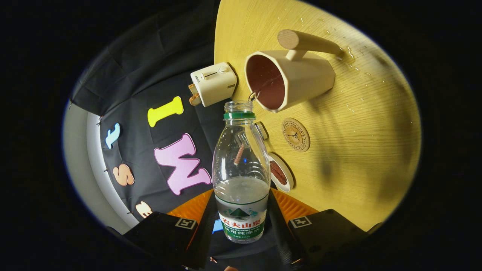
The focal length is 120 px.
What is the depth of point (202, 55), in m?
0.69
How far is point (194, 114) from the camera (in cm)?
70.5
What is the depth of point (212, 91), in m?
0.41
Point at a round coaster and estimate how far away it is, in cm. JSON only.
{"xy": [295, 133], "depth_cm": 28.1}
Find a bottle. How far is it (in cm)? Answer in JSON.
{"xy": [241, 180], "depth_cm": 10.4}
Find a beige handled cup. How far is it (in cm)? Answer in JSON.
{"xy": [292, 74], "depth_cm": 8.7}
